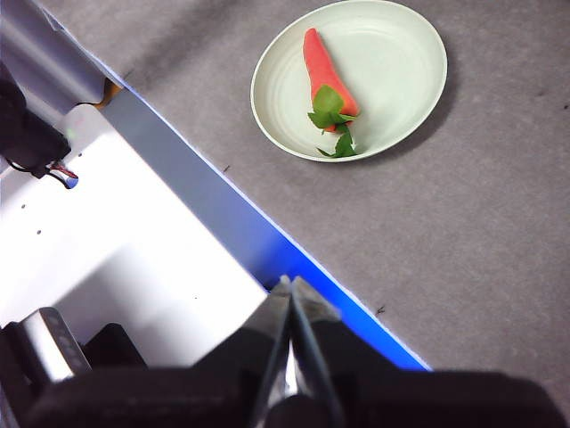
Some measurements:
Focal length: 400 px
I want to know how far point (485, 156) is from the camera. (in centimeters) 36.4 centimetres
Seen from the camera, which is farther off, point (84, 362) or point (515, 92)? point (515, 92)
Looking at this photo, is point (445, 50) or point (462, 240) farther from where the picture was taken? point (445, 50)
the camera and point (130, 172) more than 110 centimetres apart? no
